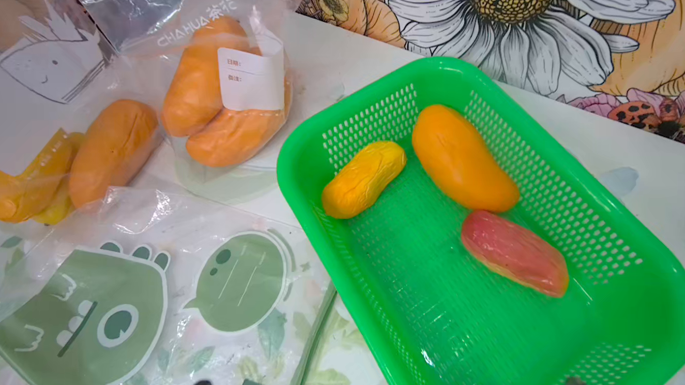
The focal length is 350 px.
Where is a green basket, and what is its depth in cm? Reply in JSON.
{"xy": [366, 108], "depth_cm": 41.2}
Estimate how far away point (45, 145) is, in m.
0.381
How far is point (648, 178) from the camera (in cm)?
44.4
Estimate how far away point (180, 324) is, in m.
0.392
